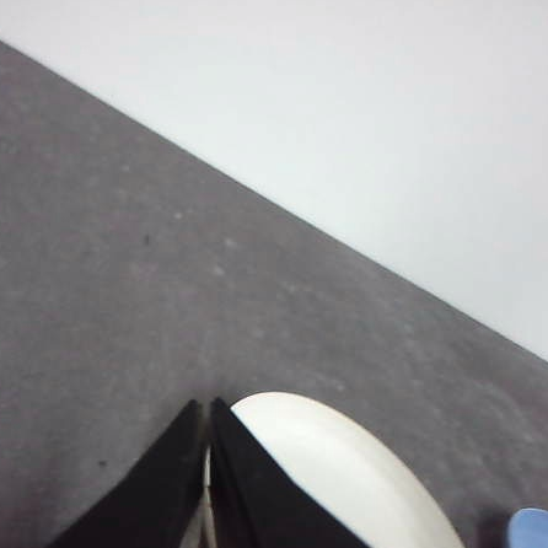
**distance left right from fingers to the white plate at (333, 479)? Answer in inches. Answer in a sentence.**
Seen from the wrist camera, the white plate at (333, 479) is offset from the fingertips by 3.4in to the right.

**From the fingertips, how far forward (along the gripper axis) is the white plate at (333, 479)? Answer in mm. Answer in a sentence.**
In the gripper's forward direction, the gap from the tips to the white plate at (333, 479) measures 207mm.

